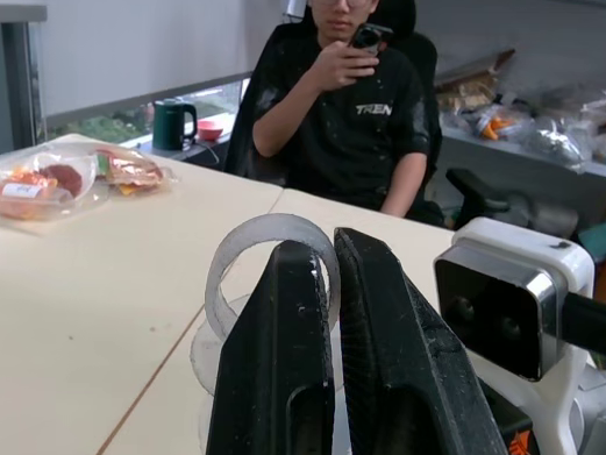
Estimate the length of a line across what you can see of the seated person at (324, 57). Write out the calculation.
Real span ~ 38.3 cm
Edges: (266, 42), (420, 83)
Apparent span = sqrt((420 - 266)**2 + (83 - 42)**2) = 159 px
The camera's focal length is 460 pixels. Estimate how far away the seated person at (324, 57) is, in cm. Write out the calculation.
Depth = focal length * real span / apparent span = 460 * 38.3 / 159 = 110.8 cm
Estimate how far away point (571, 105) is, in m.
1.432
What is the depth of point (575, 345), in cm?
14.2
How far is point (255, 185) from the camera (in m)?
0.714
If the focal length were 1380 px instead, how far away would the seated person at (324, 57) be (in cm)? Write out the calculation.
Depth = focal length * real span / apparent span = 1380 * 38.3 / 159 = 332.4 cm
